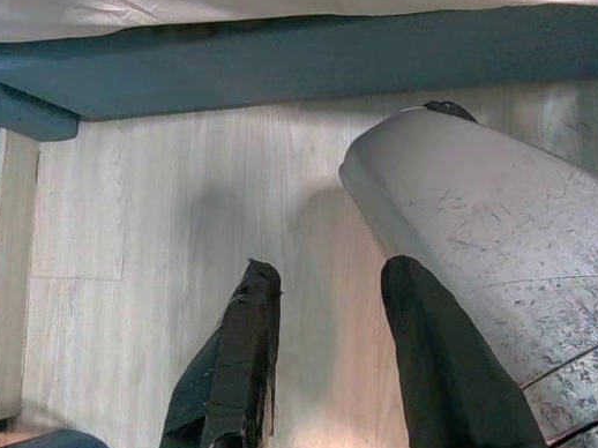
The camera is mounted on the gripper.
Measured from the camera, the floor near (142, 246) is 0.65 metres away.
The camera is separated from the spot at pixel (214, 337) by 0.08 metres.
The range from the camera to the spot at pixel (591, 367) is 0.10 metres.
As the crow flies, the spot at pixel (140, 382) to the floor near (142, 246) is 0.19 metres.
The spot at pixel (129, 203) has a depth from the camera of 0.67 metres.
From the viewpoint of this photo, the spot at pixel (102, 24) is 0.41 metres away.
